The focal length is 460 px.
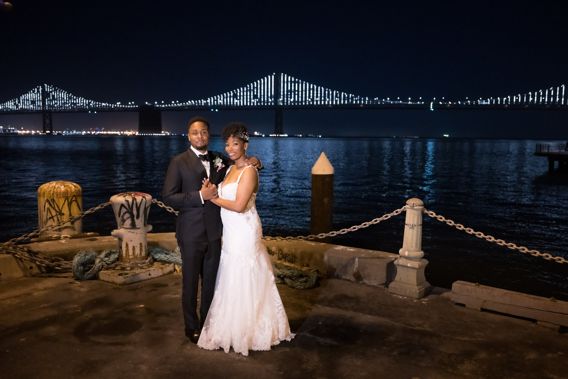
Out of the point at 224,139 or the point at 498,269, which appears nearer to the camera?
the point at 224,139

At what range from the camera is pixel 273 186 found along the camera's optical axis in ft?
82.3

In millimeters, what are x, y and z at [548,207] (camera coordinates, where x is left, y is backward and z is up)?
(-10913, -18906, -737)

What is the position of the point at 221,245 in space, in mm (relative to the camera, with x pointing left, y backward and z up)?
(490, -3590, -438)

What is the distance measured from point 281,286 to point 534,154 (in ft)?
146

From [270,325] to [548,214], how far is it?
55.3 ft

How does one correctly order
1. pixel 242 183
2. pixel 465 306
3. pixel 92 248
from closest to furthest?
pixel 242 183, pixel 465 306, pixel 92 248

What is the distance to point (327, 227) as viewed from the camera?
6102 millimetres

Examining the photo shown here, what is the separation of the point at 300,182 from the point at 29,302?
23.4 metres

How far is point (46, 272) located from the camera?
4.81 meters

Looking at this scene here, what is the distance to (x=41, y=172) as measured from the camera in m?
30.6

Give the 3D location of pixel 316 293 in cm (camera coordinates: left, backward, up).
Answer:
(-31, -442, -100)

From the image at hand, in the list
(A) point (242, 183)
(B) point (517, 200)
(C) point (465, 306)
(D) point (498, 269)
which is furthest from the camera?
(B) point (517, 200)

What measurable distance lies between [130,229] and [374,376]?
295 cm

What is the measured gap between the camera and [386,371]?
294 centimetres

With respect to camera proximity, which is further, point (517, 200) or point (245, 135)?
point (517, 200)

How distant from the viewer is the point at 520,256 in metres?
10.8

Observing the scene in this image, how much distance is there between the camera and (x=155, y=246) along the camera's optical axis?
5.35m

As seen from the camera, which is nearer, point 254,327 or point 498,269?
point 254,327

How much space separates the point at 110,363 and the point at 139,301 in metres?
1.12

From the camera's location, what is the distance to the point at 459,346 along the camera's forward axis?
3.31m

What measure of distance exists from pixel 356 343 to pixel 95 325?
1999 mm

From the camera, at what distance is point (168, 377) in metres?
2.83
